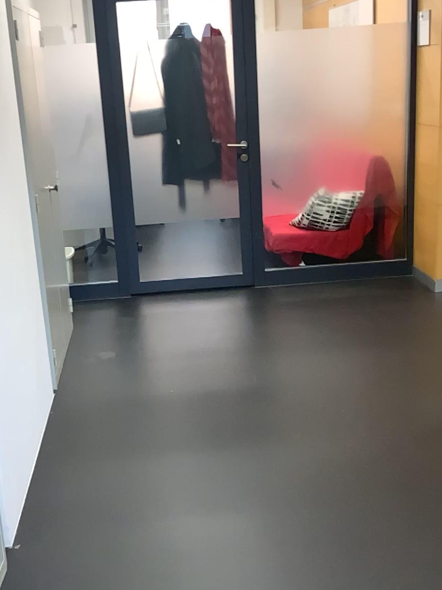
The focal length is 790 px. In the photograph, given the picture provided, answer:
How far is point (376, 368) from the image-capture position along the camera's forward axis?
13.3ft

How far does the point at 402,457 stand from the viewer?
3134 millimetres

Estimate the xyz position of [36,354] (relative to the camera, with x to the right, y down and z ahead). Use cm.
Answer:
(-86, 28, 365)

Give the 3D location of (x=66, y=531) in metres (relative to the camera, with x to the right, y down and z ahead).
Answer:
(-0.54, 0.82, 2.73)

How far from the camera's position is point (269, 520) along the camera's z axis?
2754mm

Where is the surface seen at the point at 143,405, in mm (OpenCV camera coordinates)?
(-367, 527, 3741)

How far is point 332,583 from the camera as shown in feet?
7.89

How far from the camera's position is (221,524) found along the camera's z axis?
2.74 meters

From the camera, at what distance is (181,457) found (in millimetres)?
3225

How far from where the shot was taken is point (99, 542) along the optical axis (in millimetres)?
2662

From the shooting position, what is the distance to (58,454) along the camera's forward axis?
10.8 feet

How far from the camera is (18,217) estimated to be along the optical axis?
334 cm

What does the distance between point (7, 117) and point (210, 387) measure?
1.63 meters
